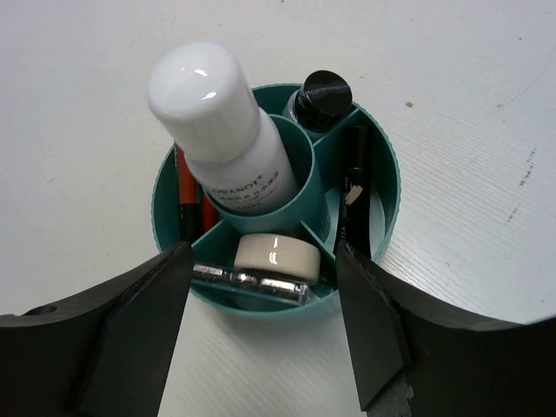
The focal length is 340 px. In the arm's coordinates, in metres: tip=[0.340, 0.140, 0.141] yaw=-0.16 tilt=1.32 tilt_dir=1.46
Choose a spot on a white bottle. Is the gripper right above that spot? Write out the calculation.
White bottle: pixel (221, 130)
Spot straight below the gripper: (276, 268)
Error right in the image ~ -0.005 m
Error up in the image ~ 0.032 m
Image right, in the arm's axes = (cos(yaw), sin(yaw)) = (cos(-0.16), sin(-0.16)) = (0.987, -0.159)
Image up, in the arm's axes = (-sin(yaw), cos(yaw)) = (0.159, 0.987)
Move = error right * image right + error up * image up = -0.005 * (0.987, -0.159) + 0.032 * (0.159, 0.987) = (0.000, 0.032) m
Goal = tip + move = (0.340, 0.140) + (0.000, 0.032) = (0.340, 0.172) m
Distance to move = sqrt(0.000**2 + 0.032**2) = 0.032 m
Lined up (within 0.02 m)? 0.032 >= 0.02, so no
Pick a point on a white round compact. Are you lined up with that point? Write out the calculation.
White round compact: pixel (276, 255)
Spot straight below the gripper: (276, 268)
Error right in the image ~ 0.000 m
Error up in the image ~ 0.007 m
Image right, in the arm's axes = (cos(yaw), sin(yaw)) = (cos(-0.16), sin(-0.16)) = (0.987, -0.159)
Image up, in the arm's axes = (-sin(yaw), cos(yaw)) = (0.159, 0.987)
Move = error right * image right + error up * image up = 0.000 * (0.987, -0.159) + 0.007 * (0.159, 0.987) = (0.001, 0.007) m
Goal = tip + move = (0.340, 0.140) + (0.001, 0.007) = (0.341, 0.147) m
Distance to move = sqrt(0.001**2 + 0.007**2) = 0.007 m
Lined up (within 0.02 m)? 0.007 < 0.02, so yes
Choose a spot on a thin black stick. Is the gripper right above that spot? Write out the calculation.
Thin black stick: pixel (355, 186)
Spot straight below the gripper: (276, 268)
Error right in the image ~ 0.045 m
Error up in the image ~ 0.057 m
Image right, in the arm's axes = (cos(yaw), sin(yaw)) = (cos(-0.16), sin(-0.16)) = (0.987, -0.159)
Image up, in the arm's axes = (-sin(yaw), cos(yaw)) = (0.159, 0.987)
Move = error right * image right + error up * image up = 0.045 * (0.987, -0.159) + 0.057 * (0.159, 0.987) = (0.053, 0.049) m
Goal = tip + move = (0.340, 0.140) + (0.053, 0.049) = (0.393, 0.189) m
Distance to move = sqrt(0.053**2 + 0.049**2) = 0.072 m
Lined up (within 0.02 m)? 0.072 >= 0.02, so no
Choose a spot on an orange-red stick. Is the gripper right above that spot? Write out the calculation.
Orange-red stick: pixel (184, 195)
Spot straight below the gripper: (276, 268)
Error right in the image ~ -0.061 m
Error up in the image ~ 0.052 m
Image right, in the arm's axes = (cos(yaw), sin(yaw)) = (cos(-0.16), sin(-0.16)) = (0.987, -0.159)
Image up, in the arm's axes = (-sin(yaw), cos(yaw)) = (0.159, 0.987)
Move = error right * image right + error up * image up = -0.061 * (0.987, -0.159) + 0.052 * (0.159, 0.987) = (-0.052, 0.061) m
Goal = tip + move = (0.340, 0.140) + (-0.052, 0.061) = (0.288, 0.201) m
Distance to move = sqrt((-0.052)**2 + 0.061**2) = 0.080 m
Lined up (within 0.02 m)? 0.080 >= 0.02, so no
